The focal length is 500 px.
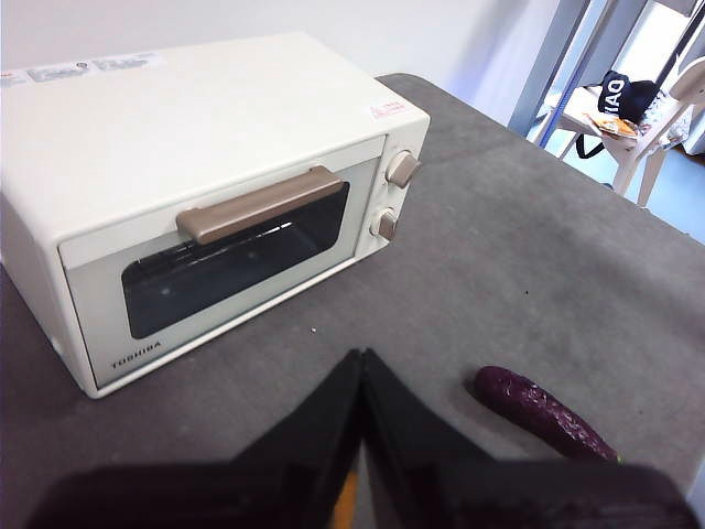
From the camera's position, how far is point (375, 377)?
112mm

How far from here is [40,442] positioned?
0.405m

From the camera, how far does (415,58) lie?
1.099 m

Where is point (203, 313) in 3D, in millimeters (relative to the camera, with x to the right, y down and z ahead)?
(-142, 44, 452)

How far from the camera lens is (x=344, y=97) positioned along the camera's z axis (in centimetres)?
48.9

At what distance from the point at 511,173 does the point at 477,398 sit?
18.86 inches

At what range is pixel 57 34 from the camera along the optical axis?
0.581m

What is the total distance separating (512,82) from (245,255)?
1.316 metres

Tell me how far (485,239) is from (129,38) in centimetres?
54.2

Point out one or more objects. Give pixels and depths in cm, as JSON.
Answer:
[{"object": "oven", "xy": [210, 187], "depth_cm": 35.5}]

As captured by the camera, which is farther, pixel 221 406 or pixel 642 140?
pixel 642 140

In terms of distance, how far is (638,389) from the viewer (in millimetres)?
572

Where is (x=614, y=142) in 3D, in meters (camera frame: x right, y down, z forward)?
(0.912, -0.441, 1.811)

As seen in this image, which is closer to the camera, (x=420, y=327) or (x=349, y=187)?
(x=349, y=187)

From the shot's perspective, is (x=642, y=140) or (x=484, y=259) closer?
(x=484, y=259)

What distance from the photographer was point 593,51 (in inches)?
45.39

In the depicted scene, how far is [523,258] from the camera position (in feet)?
2.307

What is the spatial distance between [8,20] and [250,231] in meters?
0.385
